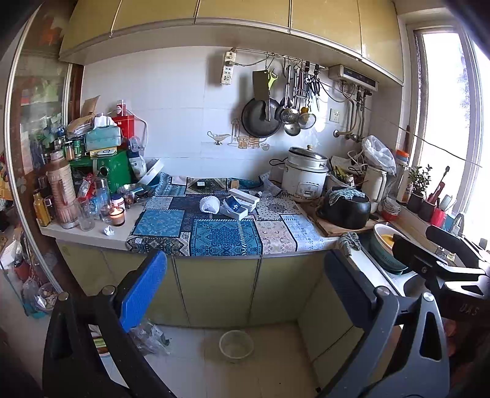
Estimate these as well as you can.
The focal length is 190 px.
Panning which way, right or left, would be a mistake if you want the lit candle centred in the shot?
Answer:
right
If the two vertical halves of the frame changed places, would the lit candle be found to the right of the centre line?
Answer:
yes
